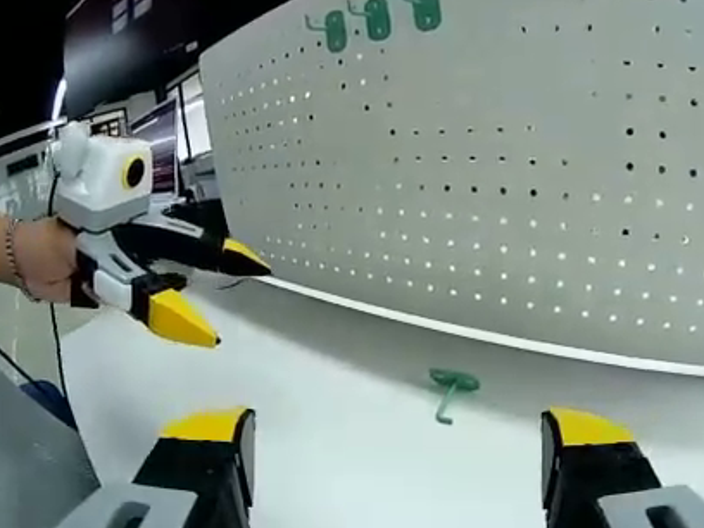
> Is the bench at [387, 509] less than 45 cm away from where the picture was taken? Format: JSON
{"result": true}
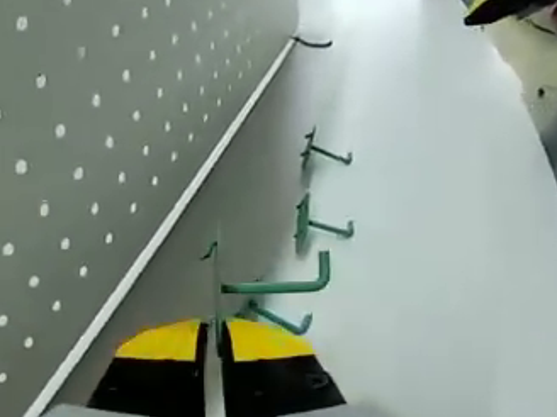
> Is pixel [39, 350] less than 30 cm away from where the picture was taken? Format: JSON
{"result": true}
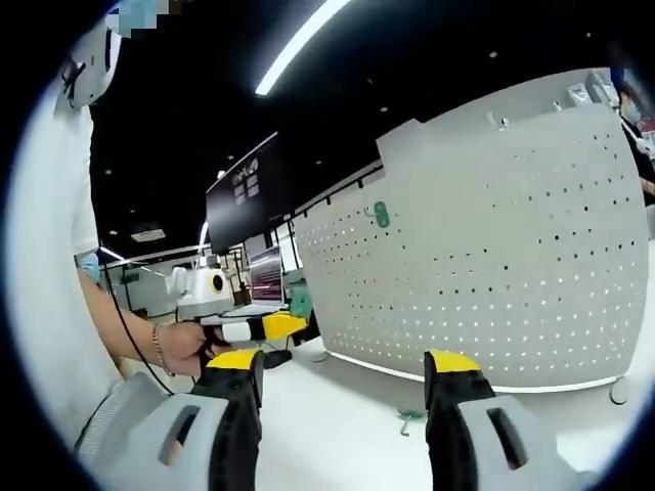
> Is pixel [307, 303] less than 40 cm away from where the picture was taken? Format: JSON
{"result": true}
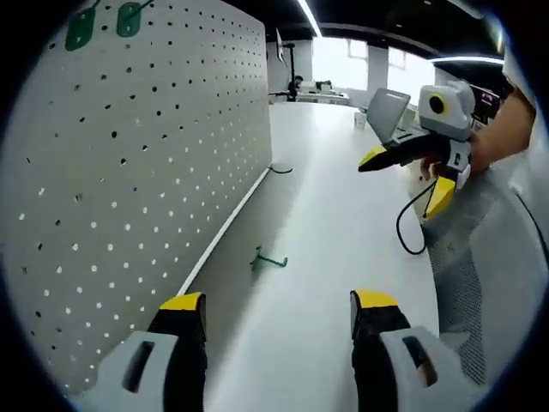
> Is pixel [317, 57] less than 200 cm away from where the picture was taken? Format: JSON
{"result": false}
